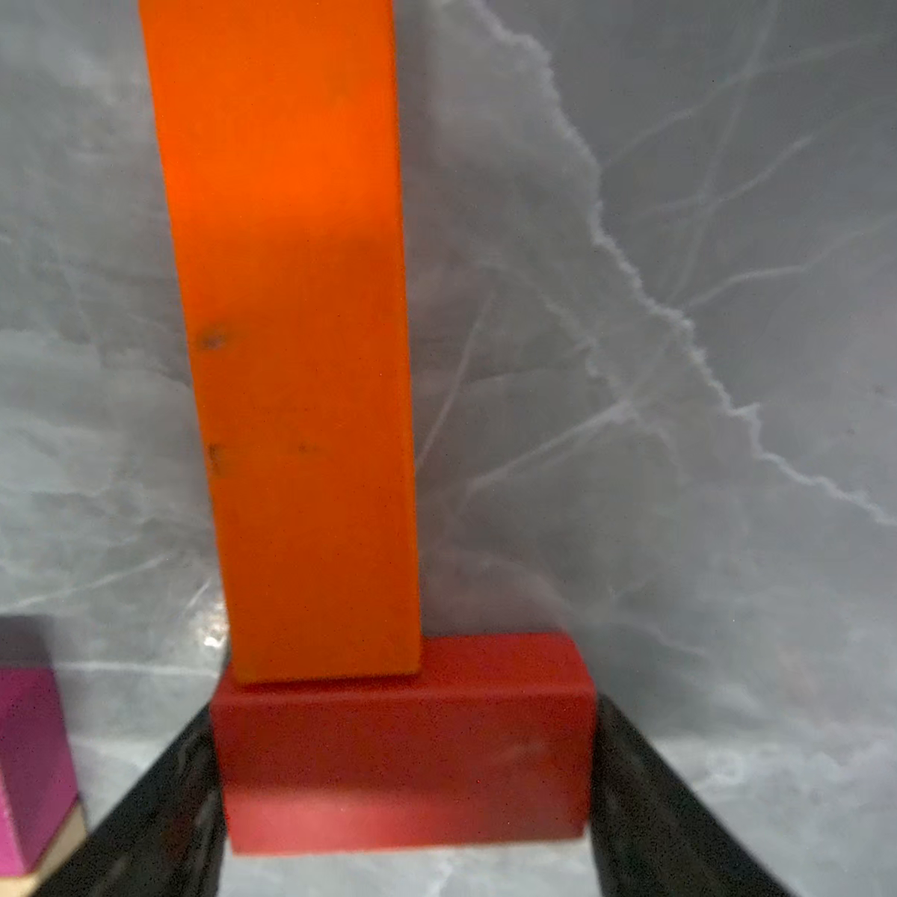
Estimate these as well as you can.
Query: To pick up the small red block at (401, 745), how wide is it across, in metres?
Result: Approximately 0.030 metres.
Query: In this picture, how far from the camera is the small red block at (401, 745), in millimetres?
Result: Its depth is about 80 millimetres.
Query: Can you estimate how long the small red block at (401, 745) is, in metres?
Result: It comes to about 0.060 metres.
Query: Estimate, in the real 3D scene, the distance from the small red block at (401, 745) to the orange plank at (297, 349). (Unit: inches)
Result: About 2.3 inches, straight-line.
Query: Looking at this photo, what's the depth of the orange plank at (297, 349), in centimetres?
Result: Depth: 6.6 centimetres.
